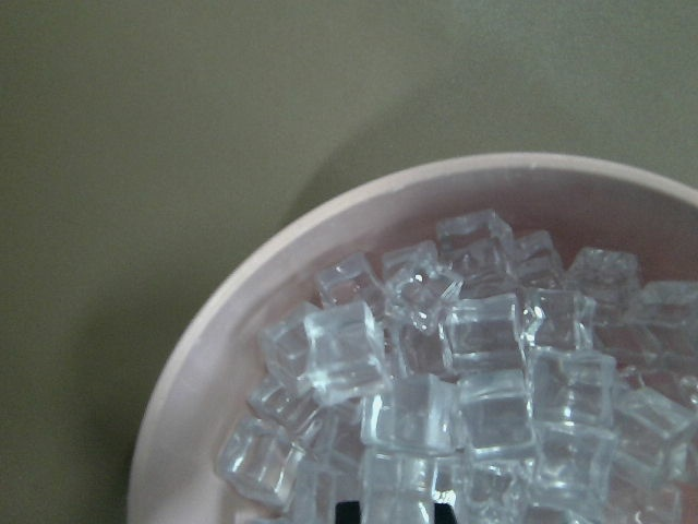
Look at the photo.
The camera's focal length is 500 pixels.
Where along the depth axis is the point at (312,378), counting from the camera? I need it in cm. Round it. 16 centimetres.
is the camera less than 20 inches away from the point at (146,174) yes
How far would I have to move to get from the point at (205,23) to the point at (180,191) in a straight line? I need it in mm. 71 millimetres or so.
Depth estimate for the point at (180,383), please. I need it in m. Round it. Roughly 0.13 metres.
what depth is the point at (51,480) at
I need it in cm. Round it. 23 centimetres from the camera.
